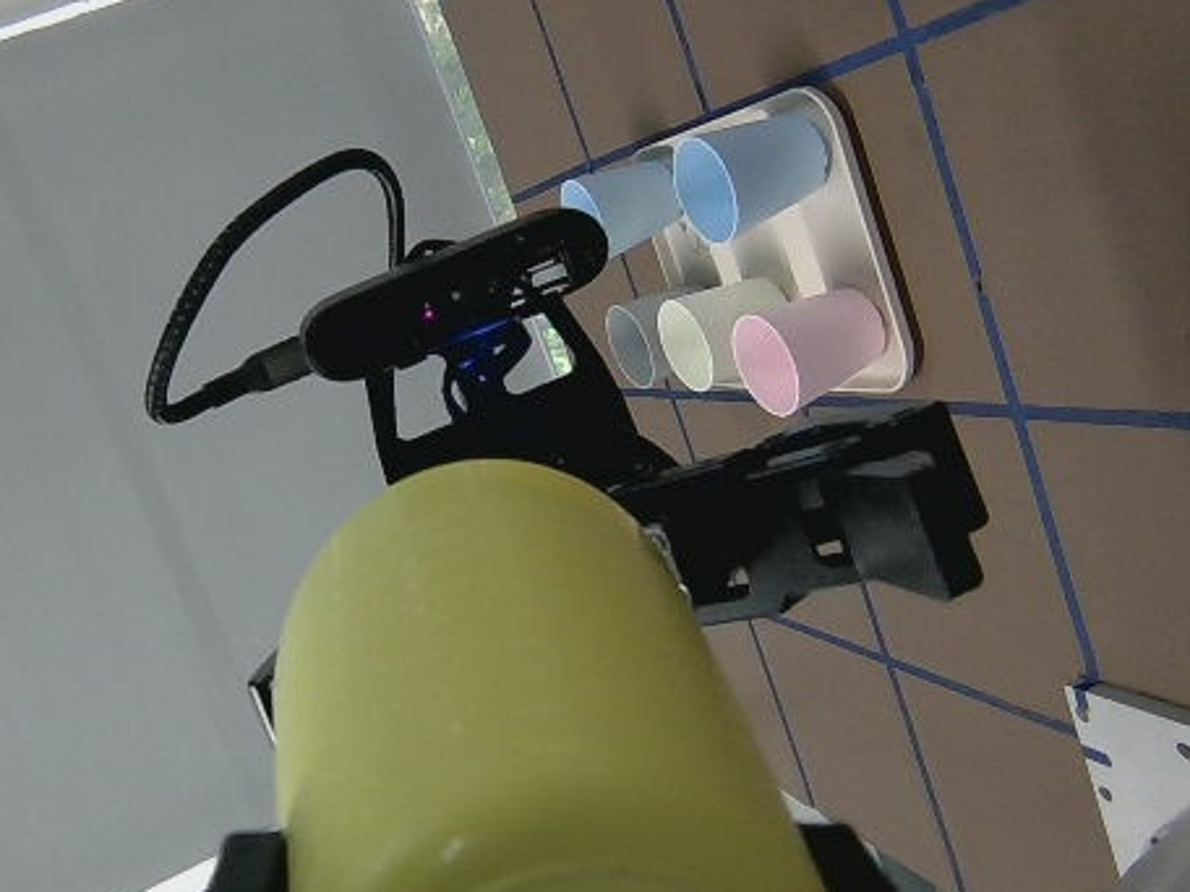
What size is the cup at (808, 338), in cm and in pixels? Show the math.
Physical size ≈ 9.9 cm
Edge pixels: (744, 379), (868, 302)
Size in the image = √((868 − 744)² + (379 − 302)²) = 146 px
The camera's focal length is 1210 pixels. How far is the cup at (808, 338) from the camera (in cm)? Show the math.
Depth = focal length × physical size ÷ size in the image = 1210 × 9.9 ÷ 146 = 82.0 cm
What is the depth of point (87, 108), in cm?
194.0
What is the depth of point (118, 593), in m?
2.038
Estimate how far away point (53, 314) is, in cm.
196.0
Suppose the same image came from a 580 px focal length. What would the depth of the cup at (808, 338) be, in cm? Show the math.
Depth = focal length × physical size ÷ size in the image = 580 × 9.9 ÷ 146 = 39.3 cm
